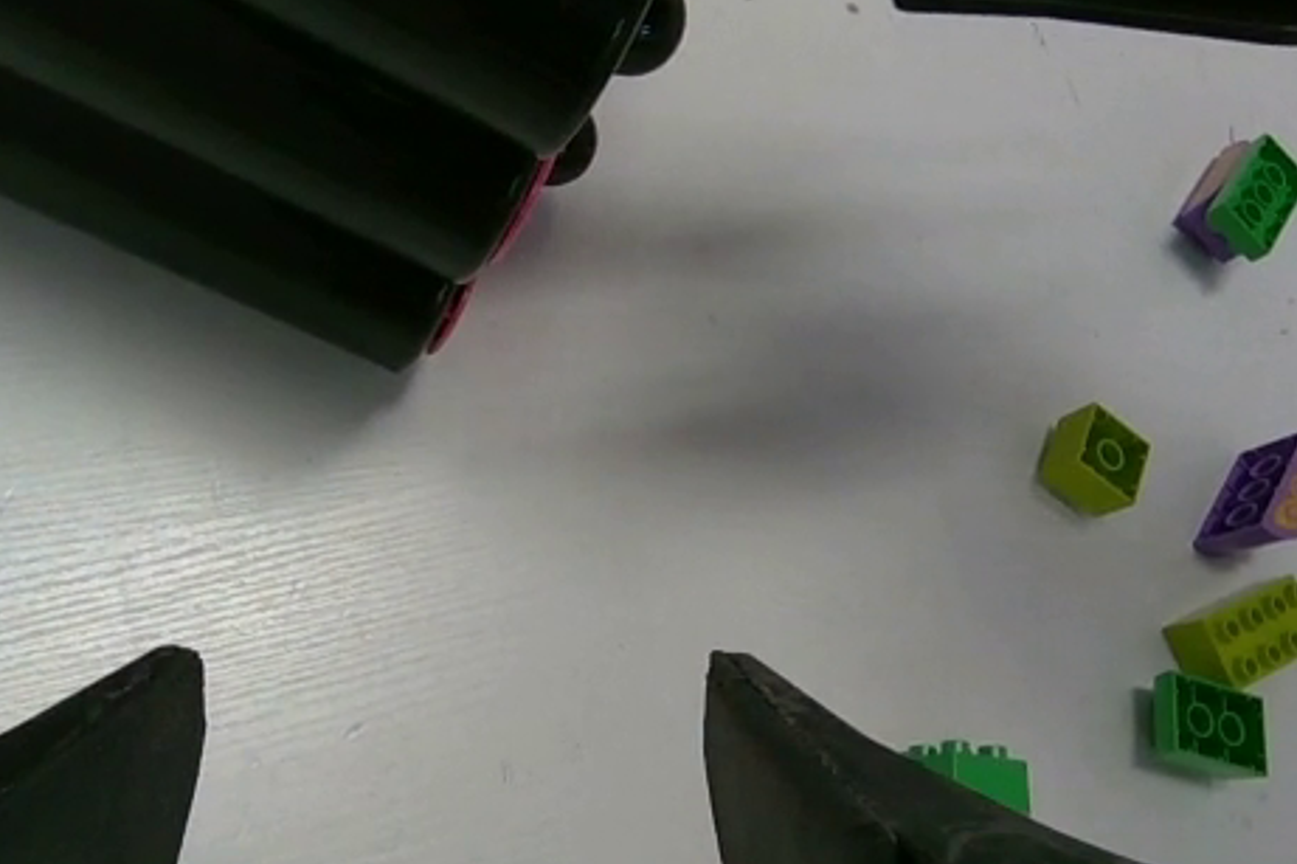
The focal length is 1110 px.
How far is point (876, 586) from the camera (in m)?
0.409
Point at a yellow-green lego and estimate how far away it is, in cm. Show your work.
Location: (1250, 637)
Edge pixels: (1232, 600), (1265, 675)
Apparent size = √((1265 - 1232)² + (675 - 600)²) = 82 px
Actual size ≈ 3.2 cm
Depth = focal length · actual size / apparent size = 1110 · 3.2 / 82 = 43.3 cm
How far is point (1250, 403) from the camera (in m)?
0.511
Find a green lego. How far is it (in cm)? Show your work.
Location: (1093, 457)
Edge pixels: (1053, 433), (1138, 493)
Apparent size = √((1138 - 1053)² + (493 - 433)²) = 104 px
Actual size ≈ 4.0 cm
Depth = focal length · actual size / apparent size = 1110 · 4.0 / 104 = 42.7 cm
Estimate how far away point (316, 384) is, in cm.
35.4
